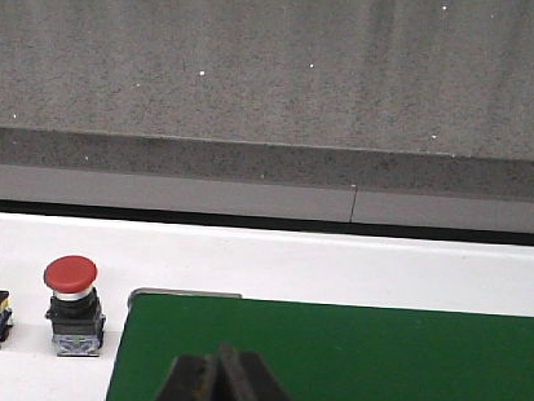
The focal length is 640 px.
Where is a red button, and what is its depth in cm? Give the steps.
Location: (70, 274)
Opposite edges: (44, 274), (96, 274)
Size in the image = 96 - 44 = 52 px
Physical size ≈ 3.7 cm
Distance = focal length · physical size / size in the image = 640 · 3.7 / 52 = 45.5 cm
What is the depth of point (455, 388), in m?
0.388
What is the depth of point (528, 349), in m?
0.414
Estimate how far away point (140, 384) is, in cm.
38.7
